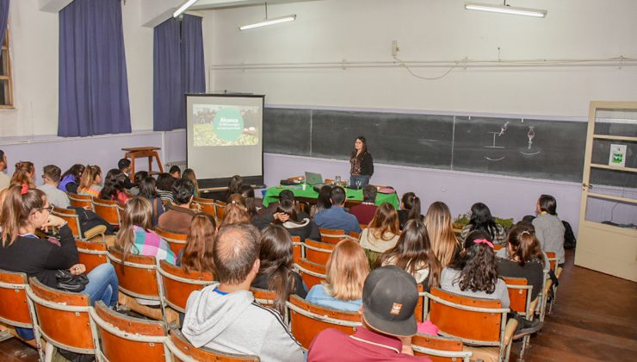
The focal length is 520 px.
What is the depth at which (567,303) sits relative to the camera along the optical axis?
580 centimetres

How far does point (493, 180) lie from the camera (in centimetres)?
867

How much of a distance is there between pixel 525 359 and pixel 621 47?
536 centimetres

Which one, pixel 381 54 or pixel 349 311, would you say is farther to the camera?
pixel 381 54

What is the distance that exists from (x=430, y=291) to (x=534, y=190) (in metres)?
5.56

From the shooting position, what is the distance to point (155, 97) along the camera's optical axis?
412 inches

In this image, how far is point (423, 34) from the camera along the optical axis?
9062 mm

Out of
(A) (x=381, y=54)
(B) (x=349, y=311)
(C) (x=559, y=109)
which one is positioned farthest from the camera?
(A) (x=381, y=54)

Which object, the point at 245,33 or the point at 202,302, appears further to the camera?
the point at 245,33

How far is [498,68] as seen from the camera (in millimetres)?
8438

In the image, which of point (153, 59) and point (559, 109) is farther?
point (153, 59)

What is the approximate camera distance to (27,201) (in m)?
3.47

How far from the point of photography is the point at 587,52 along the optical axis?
7723 mm

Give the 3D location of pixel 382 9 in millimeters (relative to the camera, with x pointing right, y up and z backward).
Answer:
(1166, 3122, -9422)

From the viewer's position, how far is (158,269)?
3.61m

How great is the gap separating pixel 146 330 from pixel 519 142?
7307 millimetres

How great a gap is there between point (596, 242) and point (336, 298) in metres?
5.56

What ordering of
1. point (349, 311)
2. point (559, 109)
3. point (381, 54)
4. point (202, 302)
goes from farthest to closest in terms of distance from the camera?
point (381, 54)
point (559, 109)
point (349, 311)
point (202, 302)

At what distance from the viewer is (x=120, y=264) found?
3807 millimetres

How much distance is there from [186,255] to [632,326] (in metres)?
4.47

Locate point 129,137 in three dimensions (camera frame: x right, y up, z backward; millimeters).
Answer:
(-3683, 847, -10102)

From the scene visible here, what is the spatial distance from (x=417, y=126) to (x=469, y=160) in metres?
1.12

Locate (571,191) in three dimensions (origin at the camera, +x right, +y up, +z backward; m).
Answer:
(3.93, -0.17, -8.06)
